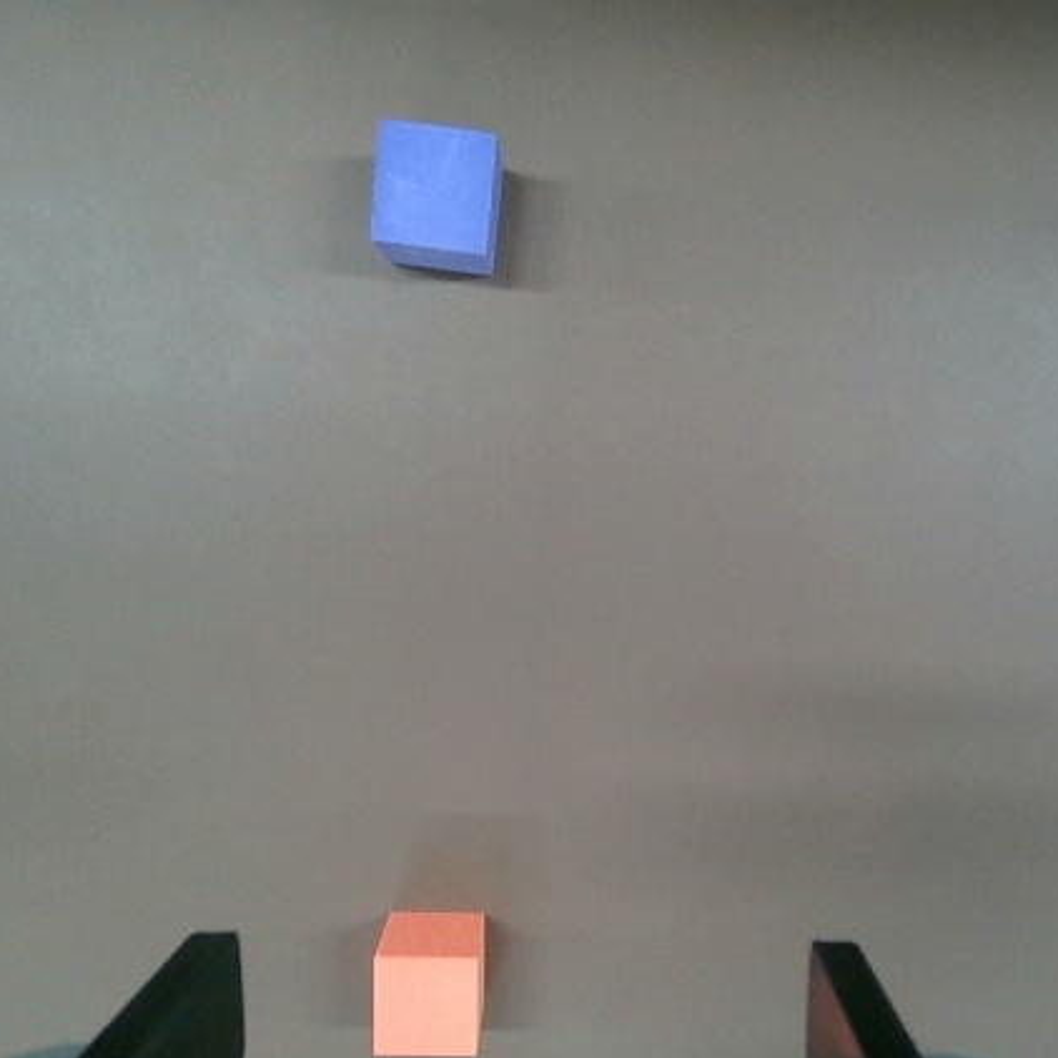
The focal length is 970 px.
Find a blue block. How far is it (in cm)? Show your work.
Location: (437, 174)
Opposite edges: (373, 191), (501, 202)
Span in pixels = √((501 − 373)² + (202 − 191)²) = 128 px
Real span ≈ 6.4 cm
Depth = focal length × real span / span in pixels = 970 × 6.4 / 128 = 48.5 cm
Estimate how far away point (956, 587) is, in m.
0.599
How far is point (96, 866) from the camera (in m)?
0.594
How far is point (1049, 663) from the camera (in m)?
0.610
